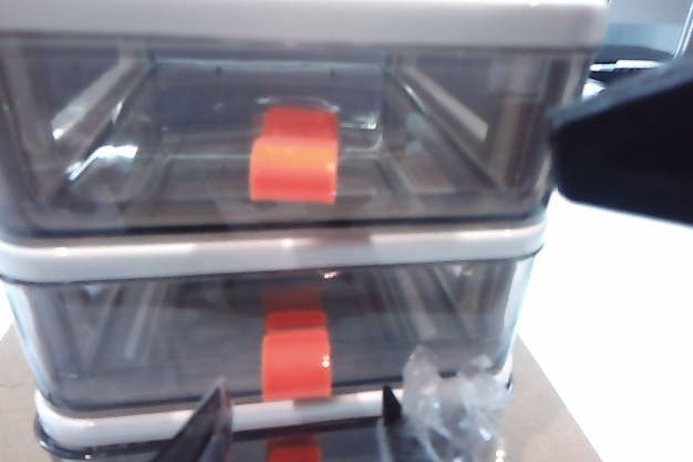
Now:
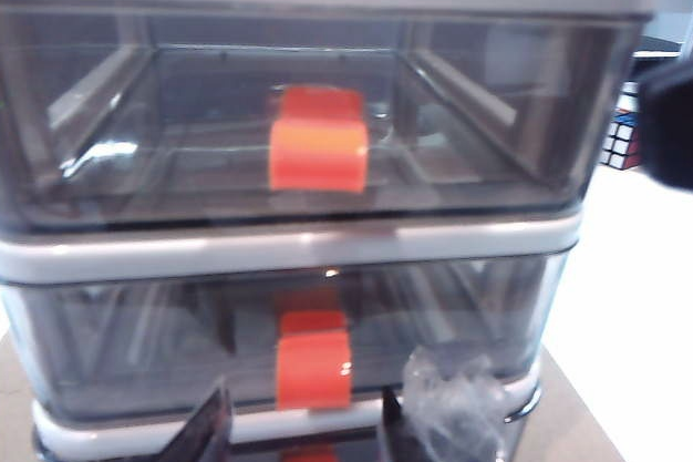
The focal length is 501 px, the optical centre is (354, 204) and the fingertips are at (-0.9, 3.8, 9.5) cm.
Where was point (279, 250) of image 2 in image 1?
[262, 254]
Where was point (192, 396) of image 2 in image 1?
[183, 387]
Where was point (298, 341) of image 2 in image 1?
[282, 337]
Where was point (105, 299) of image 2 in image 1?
[103, 298]
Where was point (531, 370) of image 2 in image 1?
[505, 366]
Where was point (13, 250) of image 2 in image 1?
[18, 252]
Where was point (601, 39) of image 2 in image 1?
[556, 68]
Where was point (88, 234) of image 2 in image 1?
[87, 237]
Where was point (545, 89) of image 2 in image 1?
[509, 110]
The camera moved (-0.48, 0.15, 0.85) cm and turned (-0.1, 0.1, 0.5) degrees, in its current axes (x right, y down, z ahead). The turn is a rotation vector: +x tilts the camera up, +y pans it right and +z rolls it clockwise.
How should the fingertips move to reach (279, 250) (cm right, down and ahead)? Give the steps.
Same point in image 1: (262, 254)
Lens distortion: small
With the camera's turn undone = (262, 254) rotated by (0.1, -0.1, -0.5) degrees = (262, 254)
Shift in x = 262 − 279 = -17 px
Pixels from centre = 262 − 354 = -92 px
Depth = (focal length × move right − pixels from centre × move ahead) ÷ shift = (501 × (-0.48) − (-92) × 0.85) ÷ (-17) = (-240.48 − (-78.2)) ÷ (-17) = -162.28 ÷ (-17) = 9.5 cm
Right of the camera = (x − centre x) × depth ÷ focal length = (279 − 354) × 9.5 ÷ 501 = -1.4 cm
Down from the camera = (y − centre y) × depth ÷ focal length = (250 − 204) × 9.5 ÷ 501 = 0.9 cm
From the fingertips = (right, down, depth) − fingertips = (-1.4, 0.9, 9.5) − (-0.9, 3.8, 9.5) = (-0.5, -2.9, 0.0) cm
Between the fingers? no
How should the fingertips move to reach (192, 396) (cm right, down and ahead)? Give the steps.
Same point in image 1: (183, 387)
Lens distortion: small
With the camera's turn undone = (183, 387) rotated by (0.1, -0.1, -0.5) degrees = (184, 388)
Shift in x = 184 − 192 = -8 px, too small to triangulate
Depth ≈ 12.3 cm
Right of the camera = (x − centre x) × depth ÷ focal length = (192 − 354) × 12.3 ÷ 501 = -4.0 cm
Down from the camera = (y − centre y) × depth ÷ focal length = (396 − 204) × 12.3 ÷ 501 = 4.7 cm
From the fingertips = (right, down, depth) − fingertips = (-4.0, 4.7, 12.3) − (-0.9, 3.8, 9.5) = (-3.1, 0.9, 2.8) cm
Between the fingers? no
